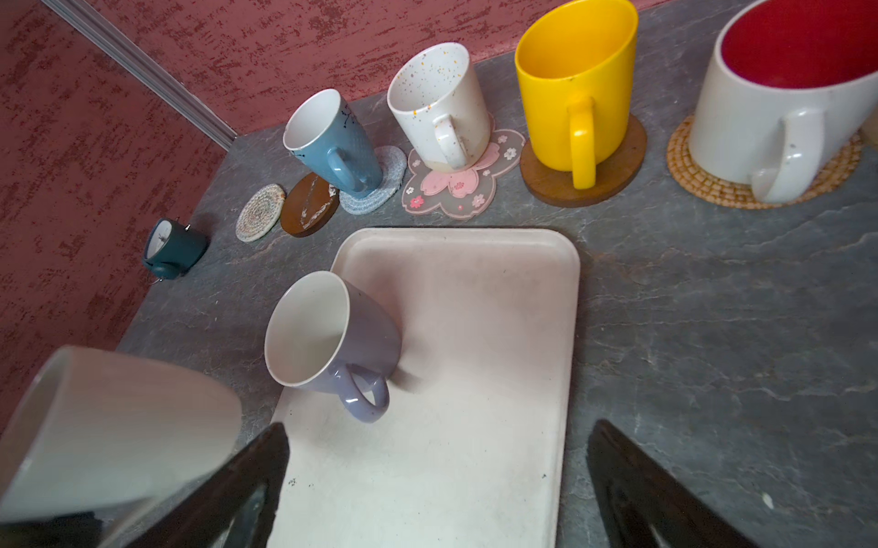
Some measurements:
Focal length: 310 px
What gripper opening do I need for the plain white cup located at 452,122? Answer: 0.086 m
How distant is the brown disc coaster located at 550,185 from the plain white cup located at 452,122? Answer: 0.108 m
